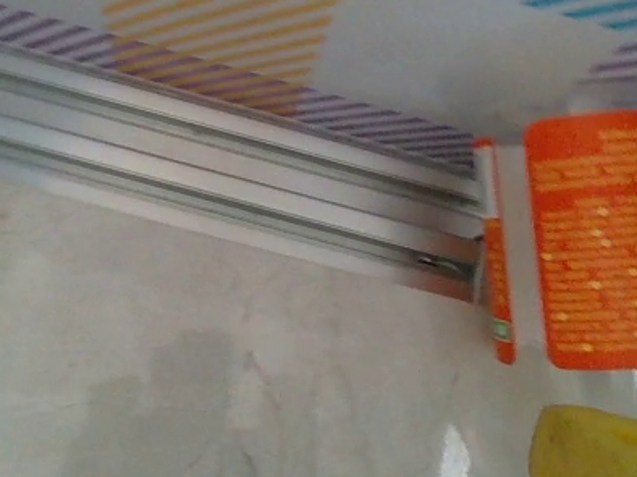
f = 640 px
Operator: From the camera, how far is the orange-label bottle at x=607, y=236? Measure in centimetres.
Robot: Looks like 19.5 cm.
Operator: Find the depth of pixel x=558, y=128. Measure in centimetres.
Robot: 19.8 cm from the camera.
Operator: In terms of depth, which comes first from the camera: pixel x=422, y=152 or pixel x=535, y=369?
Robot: The closer one is pixel x=535, y=369.
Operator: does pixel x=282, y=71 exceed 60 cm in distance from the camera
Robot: no
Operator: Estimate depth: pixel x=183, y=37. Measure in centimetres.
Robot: 25.1 cm from the camera.
